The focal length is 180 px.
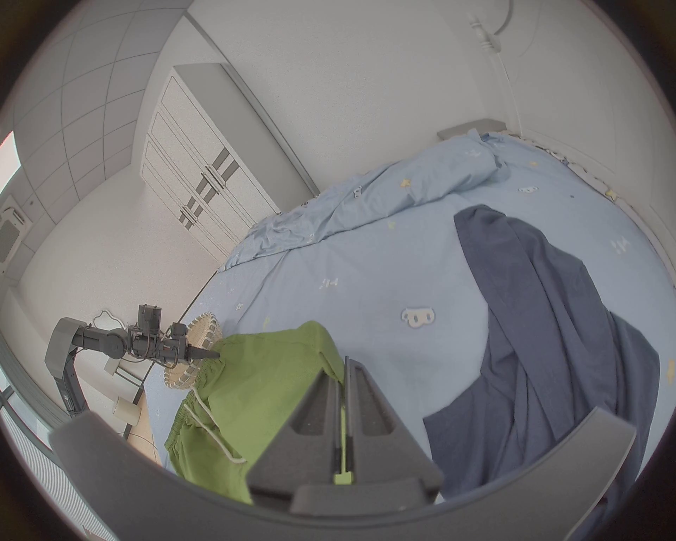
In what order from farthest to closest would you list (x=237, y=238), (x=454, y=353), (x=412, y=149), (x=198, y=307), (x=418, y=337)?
(x=237, y=238) > (x=412, y=149) > (x=198, y=307) > (x=418, y=337) > (x=454, y=353)

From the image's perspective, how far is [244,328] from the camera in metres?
0.488

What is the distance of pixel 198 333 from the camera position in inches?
21.52

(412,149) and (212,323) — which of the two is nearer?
(212,323)

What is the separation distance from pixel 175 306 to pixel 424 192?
3720 mm

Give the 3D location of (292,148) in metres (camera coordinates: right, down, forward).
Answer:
(-0.396, -1.088, 1.405)

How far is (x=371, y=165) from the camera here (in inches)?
52.79

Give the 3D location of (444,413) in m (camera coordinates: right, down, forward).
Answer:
(0.119, 0.157, 0.152)

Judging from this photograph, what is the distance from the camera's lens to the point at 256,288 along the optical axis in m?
0.634

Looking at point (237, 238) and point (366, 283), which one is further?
point (237, 238)

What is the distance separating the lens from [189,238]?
1.985 metres

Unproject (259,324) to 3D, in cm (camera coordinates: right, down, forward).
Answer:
(-21.3, 14.5, 46.4)

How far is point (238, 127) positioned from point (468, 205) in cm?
156.6

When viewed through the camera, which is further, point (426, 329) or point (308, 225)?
point (308, 225)

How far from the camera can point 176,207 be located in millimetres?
1625

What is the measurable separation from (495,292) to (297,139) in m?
1.719

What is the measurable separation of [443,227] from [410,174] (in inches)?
9.10

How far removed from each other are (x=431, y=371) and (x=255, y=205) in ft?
5.089

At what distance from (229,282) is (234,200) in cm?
85.5

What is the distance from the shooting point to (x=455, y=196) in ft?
1.346

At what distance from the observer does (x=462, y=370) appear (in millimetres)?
176

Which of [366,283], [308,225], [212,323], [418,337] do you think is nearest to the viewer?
[418,337]

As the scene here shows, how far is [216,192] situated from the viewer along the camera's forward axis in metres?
1.341
